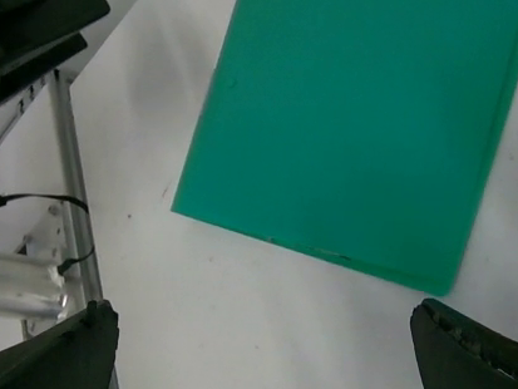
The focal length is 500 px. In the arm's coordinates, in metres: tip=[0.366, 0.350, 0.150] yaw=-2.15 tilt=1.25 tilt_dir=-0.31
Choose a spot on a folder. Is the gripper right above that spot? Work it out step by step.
Folder: at (364, 106)
Where the gripper would land: (444, 345)
Gap right in the picture ≈ -0.031 m
Gap up in the picture ≈ 0.154 m
Picture right, in the arm's axes = (cos(yaw), sin(yaw)) = (cos(-2.15), sin(-2.15)) = (-0.547, -0.837)
Picture up, in the arm's axes = (-sin(yaw), cos(yaw)) = (0.837, -0.547)
Move = gap right · picture right + gap up · picture up = -0.031 · (-0.547, -0.837) + 0.154 · (0.837, -0.547) = (0.146, -0.058) m
Target = tip + move = (0.366, 0.350) + (0.146, -0.058) = (0.512, 0.292) m
Length of the move = √(0.146² + (-0.058)²) = 0.157 m
Lined up (within 0.02 m)? 0.157 ≥ 0.02, so no
